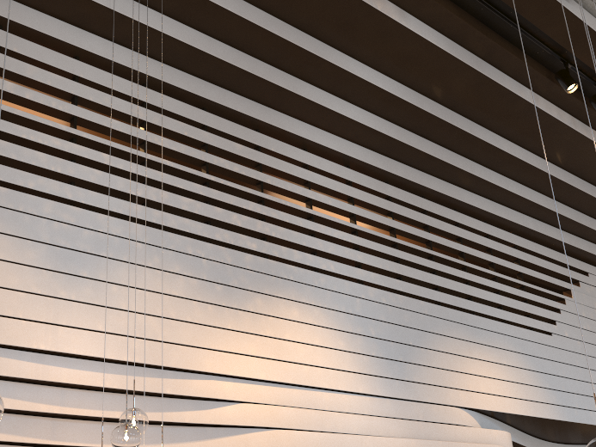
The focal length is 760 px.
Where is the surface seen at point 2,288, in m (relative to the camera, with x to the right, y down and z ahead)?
(-1.84, 0.40, 4.65)

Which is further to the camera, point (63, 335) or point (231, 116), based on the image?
point (231, 116)

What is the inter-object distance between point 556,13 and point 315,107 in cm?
228

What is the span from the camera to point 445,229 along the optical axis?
8.48m

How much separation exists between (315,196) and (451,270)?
6.51 feet

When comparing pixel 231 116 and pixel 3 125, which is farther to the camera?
pixel 231 116

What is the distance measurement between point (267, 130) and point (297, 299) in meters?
1.62

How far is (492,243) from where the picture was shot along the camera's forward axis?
9066mm

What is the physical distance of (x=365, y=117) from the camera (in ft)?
24.2

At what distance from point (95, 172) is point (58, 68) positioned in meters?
0.87

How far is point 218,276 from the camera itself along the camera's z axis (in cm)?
586

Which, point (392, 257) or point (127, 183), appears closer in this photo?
point (127, 183)

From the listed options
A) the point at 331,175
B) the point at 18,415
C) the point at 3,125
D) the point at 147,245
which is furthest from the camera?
the point at 331,175

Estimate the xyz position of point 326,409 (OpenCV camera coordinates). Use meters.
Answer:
(0.24, 1.54, 6.20)

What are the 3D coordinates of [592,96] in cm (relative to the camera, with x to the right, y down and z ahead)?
(310, -133, 817)

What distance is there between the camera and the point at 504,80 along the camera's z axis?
24.9 ft

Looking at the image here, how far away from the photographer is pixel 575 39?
7.26m

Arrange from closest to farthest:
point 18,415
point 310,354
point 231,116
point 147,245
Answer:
point 18,415, point 147,245, point 310,354, point 231,116

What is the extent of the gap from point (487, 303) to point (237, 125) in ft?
12.2

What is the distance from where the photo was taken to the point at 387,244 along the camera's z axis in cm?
776

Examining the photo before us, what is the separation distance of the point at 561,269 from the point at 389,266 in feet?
12.1

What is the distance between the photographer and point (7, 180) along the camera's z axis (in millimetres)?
4904

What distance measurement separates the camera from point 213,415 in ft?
17.9
